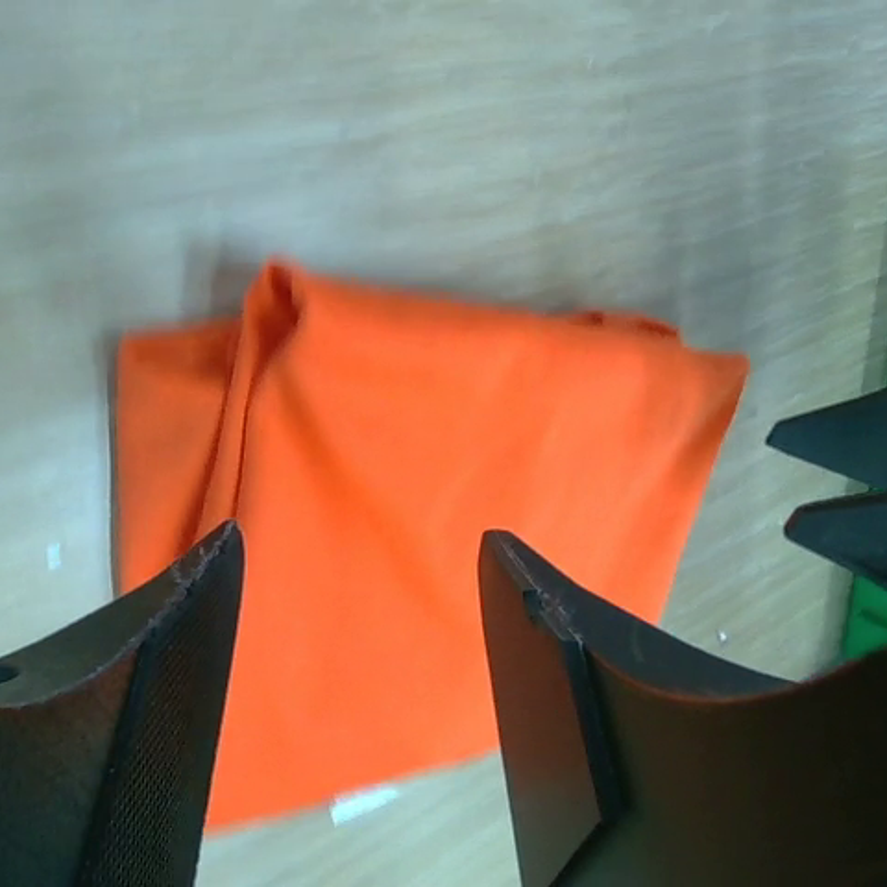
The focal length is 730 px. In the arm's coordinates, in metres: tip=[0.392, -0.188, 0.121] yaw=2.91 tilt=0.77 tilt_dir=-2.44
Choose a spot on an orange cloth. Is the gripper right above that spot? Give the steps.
Orange cloth: at (370, 425)
Where the gripper would land: (233, 445)
Error right in the image ≈ 0.039 m
Error up in the image ≈ 0.003 m
Image right, in the arm's axes = (cos(yaw), sin(yaw)) = (cos(2.91), sin(2.91)) = (-0.973, 0.230)
Image up, in the arm's axes = (-sin(yaw), cos(yaw)) = (-0.230, -0.973)
Move = error right × image right + error up × image up = 0.039 × (-0.973, 0.230) + 0.003 × (-0.230, -0.973) = (-0.039, 0.006) m
Target = tip + move = (0.392, -0.188) + (-0.039, 0.006) = (0.353, -0.182) m
Distance to move = √((-0.039)² + 0.006²) = 0.039 m
Lined up (within 0.02 m)? 0.039 ≥ 0.02, so no
